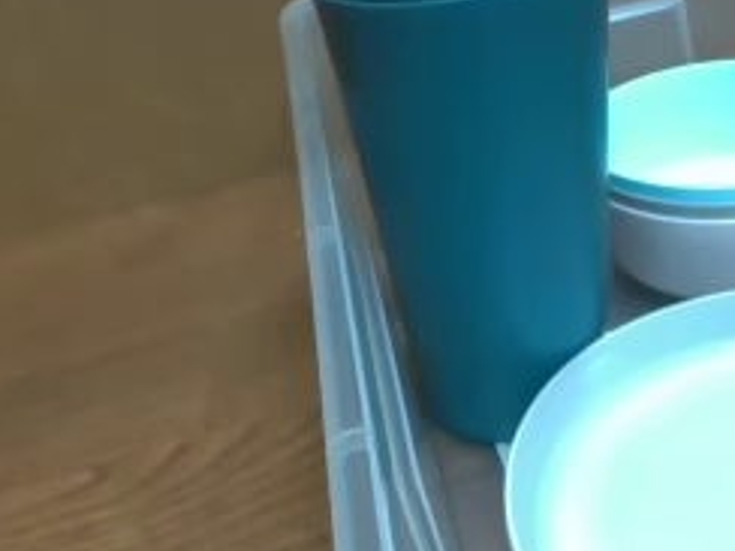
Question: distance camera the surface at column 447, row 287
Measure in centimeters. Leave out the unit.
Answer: 31.6

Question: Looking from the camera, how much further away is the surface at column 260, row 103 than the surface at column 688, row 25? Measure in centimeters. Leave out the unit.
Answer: 15.0

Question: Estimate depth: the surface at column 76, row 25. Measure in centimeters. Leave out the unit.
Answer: 56.1

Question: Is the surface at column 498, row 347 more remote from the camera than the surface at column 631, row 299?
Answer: no

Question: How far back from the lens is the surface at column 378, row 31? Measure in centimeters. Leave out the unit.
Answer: 26.5

